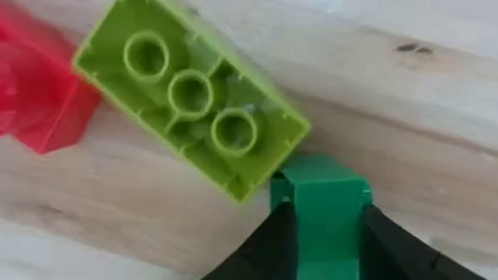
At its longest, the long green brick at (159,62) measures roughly 2.2in.
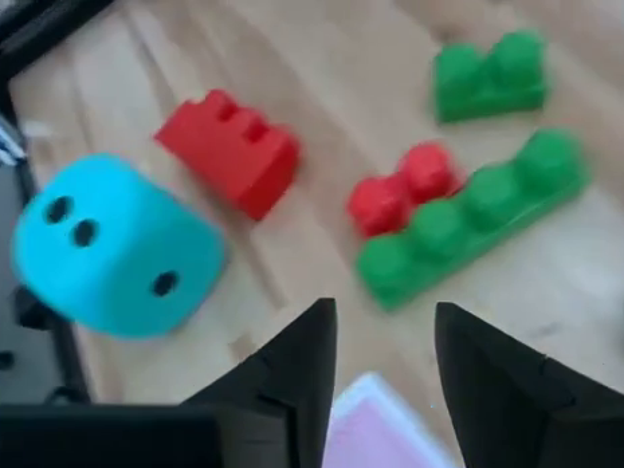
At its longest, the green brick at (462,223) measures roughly 4.8in.
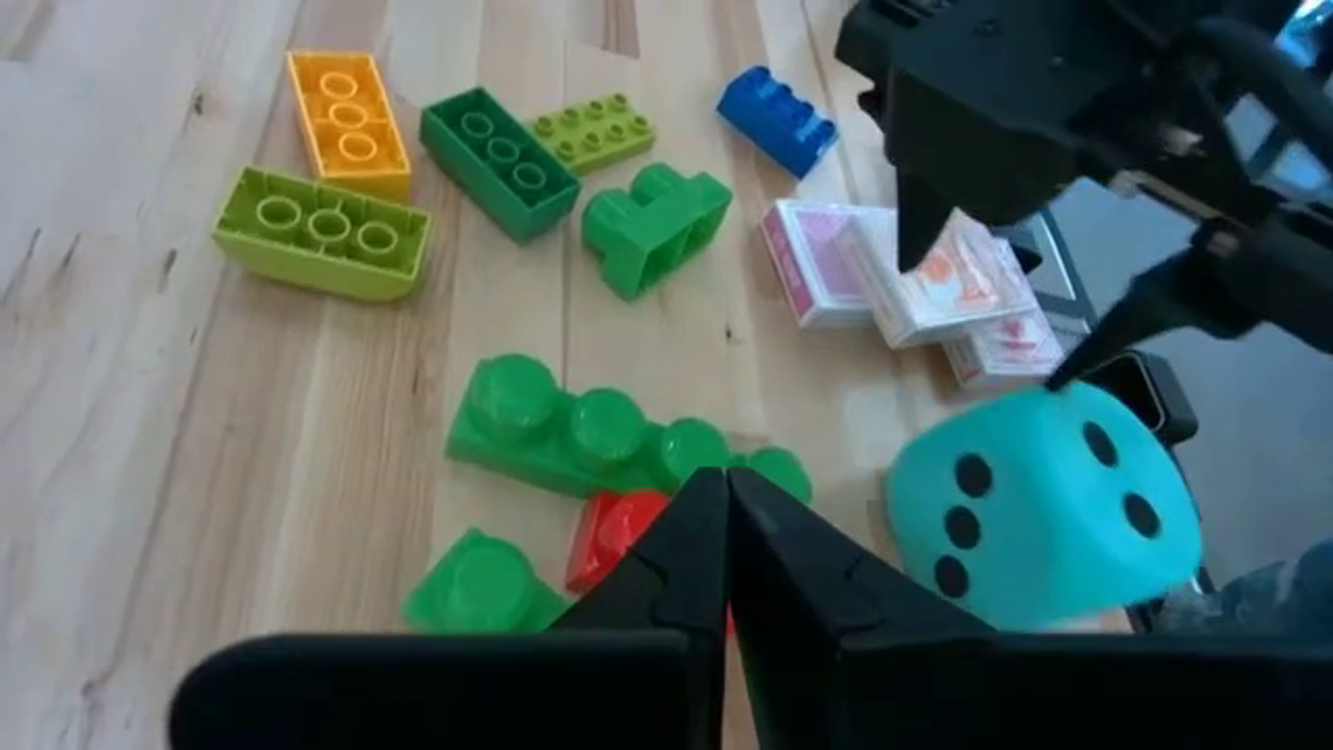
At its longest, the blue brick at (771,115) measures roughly 2.6in.
